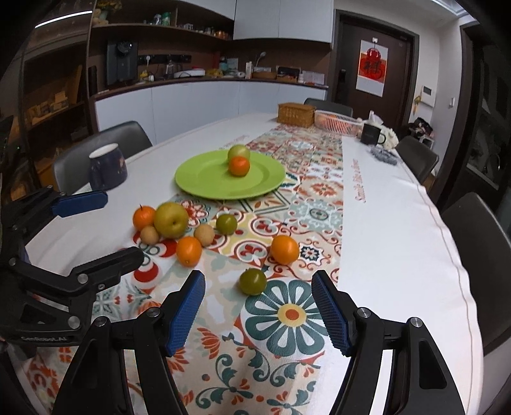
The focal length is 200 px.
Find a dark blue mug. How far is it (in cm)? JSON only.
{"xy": [109, 172], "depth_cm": 32.7}
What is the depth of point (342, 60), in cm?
154.6
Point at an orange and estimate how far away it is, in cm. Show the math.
Position in the image: (284, 250)
Endpoints: (271, 245), (299, 255)
Size in pixels = √((299 − 271)² + (255 − 245)²) = 30 px
Actual size ≈ 3.4 cm
Depth = focal length × actual size ÷ size in pixels = 200 × 3.4 ÷ 30 = 22.7 cm
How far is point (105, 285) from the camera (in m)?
0.09
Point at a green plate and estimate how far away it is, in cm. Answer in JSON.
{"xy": [204, 176], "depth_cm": 38.7}
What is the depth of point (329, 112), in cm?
96.0
